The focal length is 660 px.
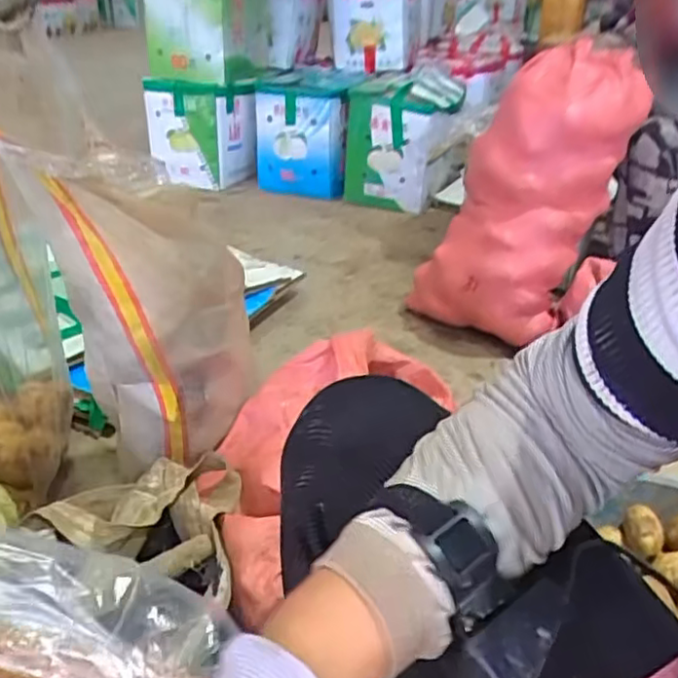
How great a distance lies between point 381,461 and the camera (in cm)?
41.1

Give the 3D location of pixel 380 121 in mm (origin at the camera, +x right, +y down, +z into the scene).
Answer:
(137, -722, 2196)

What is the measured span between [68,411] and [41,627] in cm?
61.4

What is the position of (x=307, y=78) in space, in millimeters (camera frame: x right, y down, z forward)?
(-103, -851, 2163)

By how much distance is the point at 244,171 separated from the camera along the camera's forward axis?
7.305 ft

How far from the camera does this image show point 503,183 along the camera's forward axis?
130.4cm

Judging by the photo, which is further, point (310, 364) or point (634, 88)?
point (634, 88)

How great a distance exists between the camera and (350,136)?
7.075 feet

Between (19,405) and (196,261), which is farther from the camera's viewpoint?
(19,405)

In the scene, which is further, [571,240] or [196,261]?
[571,240]

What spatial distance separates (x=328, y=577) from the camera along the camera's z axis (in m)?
0.302

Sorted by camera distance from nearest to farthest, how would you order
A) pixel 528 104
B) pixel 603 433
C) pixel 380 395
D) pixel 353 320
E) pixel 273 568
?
pixel 603 433 < pixel 380 395 < pixel 273 568 < pixel 528 104 < pixel 353 320

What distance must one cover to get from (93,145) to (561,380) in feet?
1.786

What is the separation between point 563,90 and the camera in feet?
4.107

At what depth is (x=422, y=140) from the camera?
1845 millimetres

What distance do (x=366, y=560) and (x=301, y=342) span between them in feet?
3.643

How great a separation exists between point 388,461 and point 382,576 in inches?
4.60

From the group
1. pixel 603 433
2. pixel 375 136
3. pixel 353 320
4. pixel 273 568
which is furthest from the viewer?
pixel 375 136

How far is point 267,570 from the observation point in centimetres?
63.1

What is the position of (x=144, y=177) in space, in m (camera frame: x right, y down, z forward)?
(-0.183, -0.152, 0.624)

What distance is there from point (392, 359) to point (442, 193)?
4.564 feet

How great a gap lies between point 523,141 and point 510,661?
45.27 inches

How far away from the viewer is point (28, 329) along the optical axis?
1110 mm
